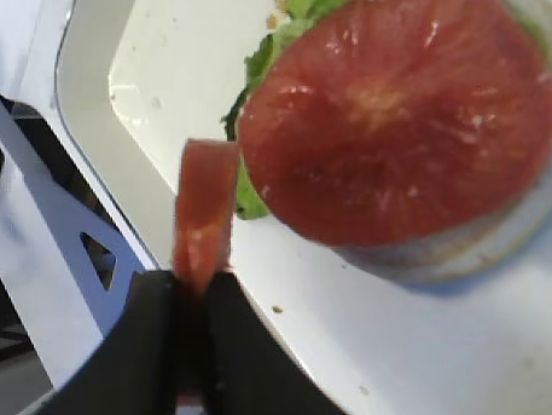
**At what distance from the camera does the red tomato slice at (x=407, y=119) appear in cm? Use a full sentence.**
From the look of it, the red tomato slice at (x=407, y=119) is 14.8 centimeters from the camera.

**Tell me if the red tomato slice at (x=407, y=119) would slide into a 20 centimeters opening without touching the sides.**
yes

